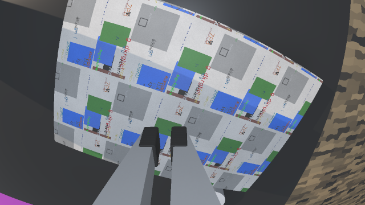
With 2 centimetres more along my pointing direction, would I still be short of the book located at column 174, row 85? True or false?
True
